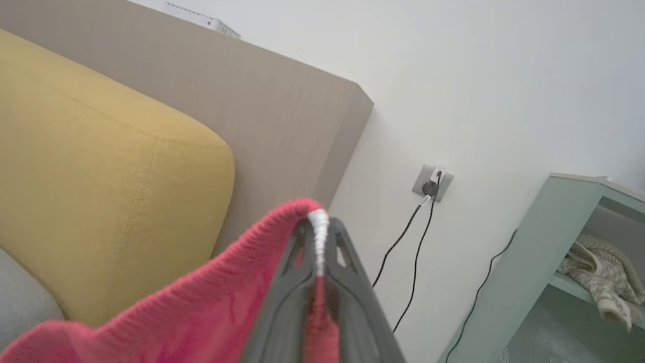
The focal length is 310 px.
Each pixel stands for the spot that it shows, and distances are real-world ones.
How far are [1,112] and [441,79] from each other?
1.01 metres

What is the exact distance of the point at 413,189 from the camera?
3.022 feet

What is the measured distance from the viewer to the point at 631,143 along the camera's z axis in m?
0.79

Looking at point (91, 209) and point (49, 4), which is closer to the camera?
point (91, 209)

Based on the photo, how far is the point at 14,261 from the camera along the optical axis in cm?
51.9

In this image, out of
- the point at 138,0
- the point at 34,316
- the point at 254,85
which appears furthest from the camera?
the point at 138,0

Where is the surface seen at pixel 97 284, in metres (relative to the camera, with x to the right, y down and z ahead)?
(-0.402, 0.184, 0.525)

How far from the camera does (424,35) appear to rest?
910 millimetres

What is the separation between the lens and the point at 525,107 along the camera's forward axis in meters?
0.85

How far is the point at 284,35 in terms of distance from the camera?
101.2 cm

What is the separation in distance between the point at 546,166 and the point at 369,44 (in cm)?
60.3

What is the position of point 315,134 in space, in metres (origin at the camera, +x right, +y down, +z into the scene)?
(-0.017, -0.108, 0.733)

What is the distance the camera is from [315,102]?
0.73m

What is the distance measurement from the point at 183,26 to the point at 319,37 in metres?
0.40

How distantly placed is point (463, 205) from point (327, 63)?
1.935ft

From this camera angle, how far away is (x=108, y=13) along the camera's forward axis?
2.785 feet

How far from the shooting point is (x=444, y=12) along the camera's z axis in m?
0.90

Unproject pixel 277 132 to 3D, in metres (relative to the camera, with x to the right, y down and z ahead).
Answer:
(-0.109, -0.117, 0.751)

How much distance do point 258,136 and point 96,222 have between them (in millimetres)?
385

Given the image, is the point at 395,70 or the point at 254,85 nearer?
the point at 254,85

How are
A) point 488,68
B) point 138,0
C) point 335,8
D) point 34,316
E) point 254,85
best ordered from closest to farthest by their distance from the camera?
point 34,316, point 254,85, point 488,68, point 335,8, point 138,0

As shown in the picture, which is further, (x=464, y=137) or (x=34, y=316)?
(x=464, y=137)

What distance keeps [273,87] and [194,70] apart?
221 mm
